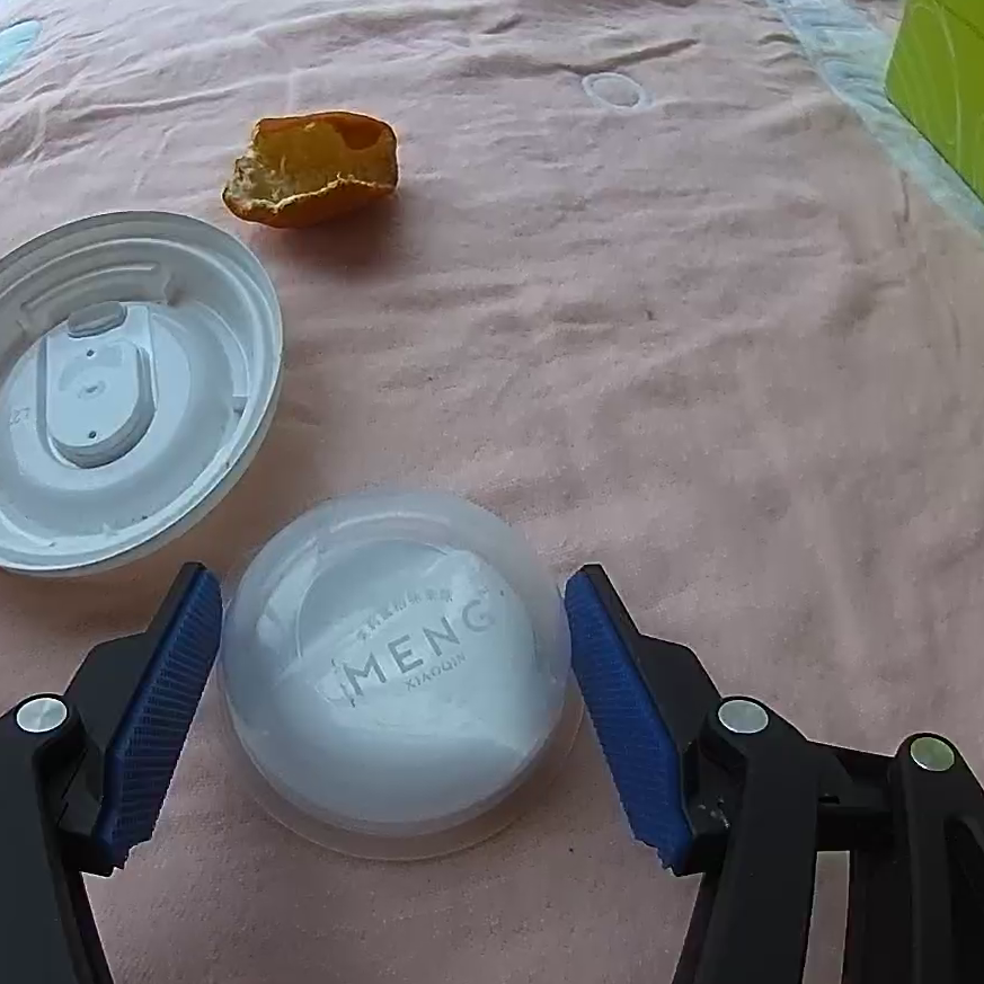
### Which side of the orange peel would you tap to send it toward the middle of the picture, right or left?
left

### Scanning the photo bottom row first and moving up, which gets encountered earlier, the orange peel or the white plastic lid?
the white plastic lid

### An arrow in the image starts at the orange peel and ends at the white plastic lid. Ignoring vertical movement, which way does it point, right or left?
left

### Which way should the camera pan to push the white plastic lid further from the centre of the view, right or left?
right

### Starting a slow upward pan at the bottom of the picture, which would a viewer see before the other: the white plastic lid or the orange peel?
the white plastic lid

